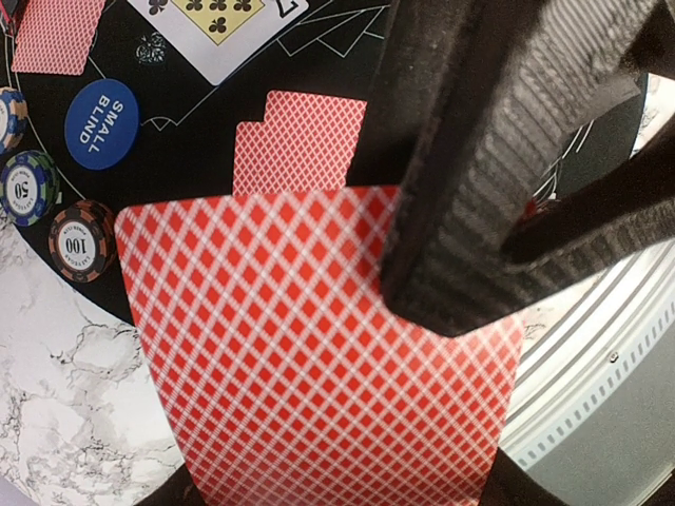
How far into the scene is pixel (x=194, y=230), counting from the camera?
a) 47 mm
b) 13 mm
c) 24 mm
a
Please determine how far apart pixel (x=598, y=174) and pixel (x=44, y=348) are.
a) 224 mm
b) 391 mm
b
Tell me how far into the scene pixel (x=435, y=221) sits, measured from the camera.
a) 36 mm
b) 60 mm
a
